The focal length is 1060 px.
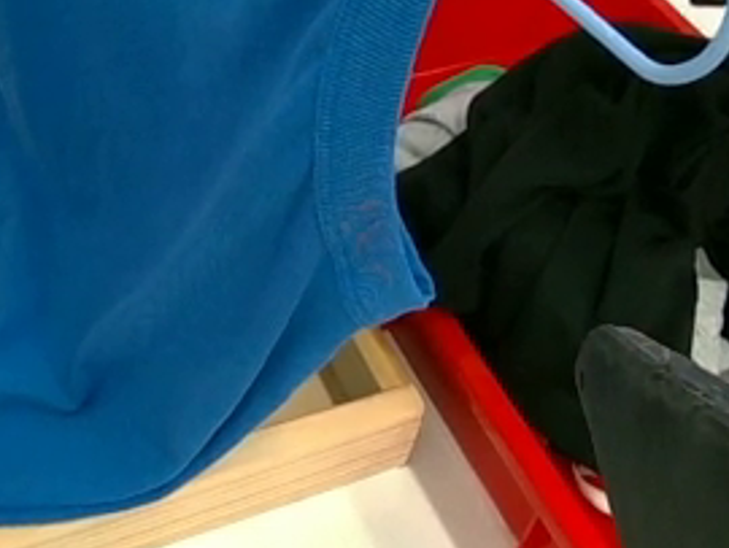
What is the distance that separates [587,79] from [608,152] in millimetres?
55

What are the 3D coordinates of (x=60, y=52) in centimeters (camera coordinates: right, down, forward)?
(-12.1, -8.8, 40.9)

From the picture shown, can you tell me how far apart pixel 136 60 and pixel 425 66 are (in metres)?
0.40

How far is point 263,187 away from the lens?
1.043ft

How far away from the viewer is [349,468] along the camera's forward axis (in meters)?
0.52

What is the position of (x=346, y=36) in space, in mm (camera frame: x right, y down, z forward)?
(-5, -61, 267)

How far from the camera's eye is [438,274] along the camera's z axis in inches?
19.36

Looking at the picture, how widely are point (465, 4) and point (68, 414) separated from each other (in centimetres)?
40.7

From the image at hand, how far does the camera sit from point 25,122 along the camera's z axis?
0.46 metres

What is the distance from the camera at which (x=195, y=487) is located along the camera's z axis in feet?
1.54

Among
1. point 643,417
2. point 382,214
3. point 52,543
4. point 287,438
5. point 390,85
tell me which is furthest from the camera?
point 287,438

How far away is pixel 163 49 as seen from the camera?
356 mm

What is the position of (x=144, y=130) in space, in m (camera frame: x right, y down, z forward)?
(-0.082, -0.053, 0.386)

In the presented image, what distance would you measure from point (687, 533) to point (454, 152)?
42.9cm

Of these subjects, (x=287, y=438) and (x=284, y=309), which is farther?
(x=287, y=438)

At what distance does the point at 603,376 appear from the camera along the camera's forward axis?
14.6 cm

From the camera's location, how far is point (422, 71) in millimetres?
744

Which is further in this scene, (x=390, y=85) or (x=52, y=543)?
(x=52, y=543)

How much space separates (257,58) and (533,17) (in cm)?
49.3

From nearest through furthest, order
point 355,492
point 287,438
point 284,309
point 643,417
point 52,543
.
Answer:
point 643,417, point 284,309, point 52,543, point 287,438, point 355,492

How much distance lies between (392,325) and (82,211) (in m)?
0.17

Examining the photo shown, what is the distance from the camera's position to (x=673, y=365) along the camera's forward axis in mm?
128

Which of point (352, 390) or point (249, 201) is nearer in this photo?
point (249, 201)
